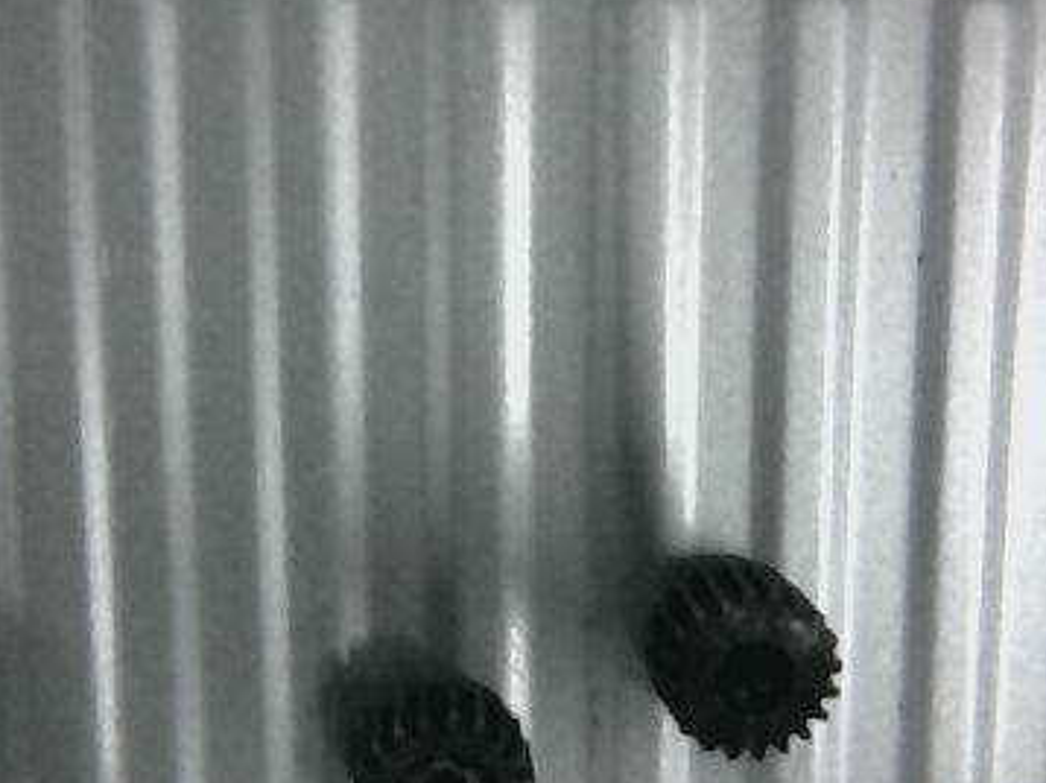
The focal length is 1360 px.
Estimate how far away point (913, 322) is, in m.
0.165
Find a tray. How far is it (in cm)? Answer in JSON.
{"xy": [281, 176], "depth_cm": 15.6}
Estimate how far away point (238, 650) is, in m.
0.163
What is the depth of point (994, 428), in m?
0.168
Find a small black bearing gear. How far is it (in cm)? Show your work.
Position in the image: (740, 650)
Edge pixels: (650, 623), (836, 693)
Apparent size = sqrt((836 - 650)**2 + (693 - 623)**2) = 199 px
Physical size ~ 2.3 cm
Depth = focal length * physical size / apparent size = 1360 * 2.3 / 199 = 15.7 cm
